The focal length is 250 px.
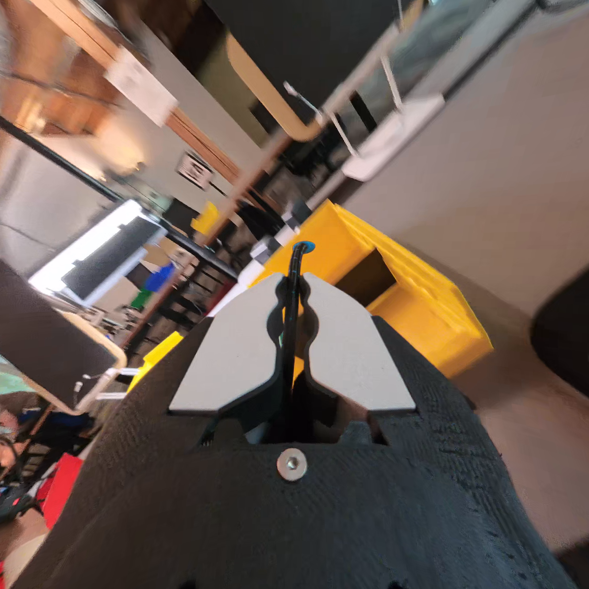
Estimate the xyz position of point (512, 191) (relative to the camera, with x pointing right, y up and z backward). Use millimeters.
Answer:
(267, 126, -303)

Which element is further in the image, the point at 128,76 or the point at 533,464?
the point at 128,76

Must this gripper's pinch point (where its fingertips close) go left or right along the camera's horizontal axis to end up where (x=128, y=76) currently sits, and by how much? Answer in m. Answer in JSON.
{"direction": "left", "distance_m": 1.362}

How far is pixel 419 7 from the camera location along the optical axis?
46.6cm

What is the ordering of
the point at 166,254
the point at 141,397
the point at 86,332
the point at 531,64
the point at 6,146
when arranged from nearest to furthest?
the point at 141,397 < the point at 531,64 < the point at 86,332 < the point at 166,254 < the point at 6,146

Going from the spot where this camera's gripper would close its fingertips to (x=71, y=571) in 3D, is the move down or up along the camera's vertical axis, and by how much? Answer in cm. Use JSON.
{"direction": "down", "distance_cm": 5.2}

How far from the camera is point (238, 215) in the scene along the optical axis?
6.816ft

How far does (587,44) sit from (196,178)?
2.915m

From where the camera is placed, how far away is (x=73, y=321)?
2.417ft

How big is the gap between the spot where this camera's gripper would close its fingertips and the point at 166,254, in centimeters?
208.0

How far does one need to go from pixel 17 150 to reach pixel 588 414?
5.602 m

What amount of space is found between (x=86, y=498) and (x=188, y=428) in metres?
0.020

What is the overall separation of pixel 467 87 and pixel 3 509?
1.144 m

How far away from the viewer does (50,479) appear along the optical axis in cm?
85.3

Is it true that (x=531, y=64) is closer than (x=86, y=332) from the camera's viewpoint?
Yes

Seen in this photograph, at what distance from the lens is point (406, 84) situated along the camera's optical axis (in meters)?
2.634

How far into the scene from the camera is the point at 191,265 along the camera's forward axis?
6.543 ft

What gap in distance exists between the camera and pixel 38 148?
3.784 feet

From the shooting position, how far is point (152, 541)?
40mm

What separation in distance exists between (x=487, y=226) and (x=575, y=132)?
0.139 m

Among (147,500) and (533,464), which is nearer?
(147,500)

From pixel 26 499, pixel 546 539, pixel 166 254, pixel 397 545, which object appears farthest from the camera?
pixel 166 254

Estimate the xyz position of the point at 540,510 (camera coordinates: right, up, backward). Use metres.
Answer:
(0.163, -0.143, -0.164)

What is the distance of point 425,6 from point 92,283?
17.662 feet

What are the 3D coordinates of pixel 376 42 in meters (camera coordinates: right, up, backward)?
(0.160, 0.490, -0.481)

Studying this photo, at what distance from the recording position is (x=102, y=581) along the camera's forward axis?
0.037 meters

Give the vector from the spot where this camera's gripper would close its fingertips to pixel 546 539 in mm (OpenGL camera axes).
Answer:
(160, -165, -13)
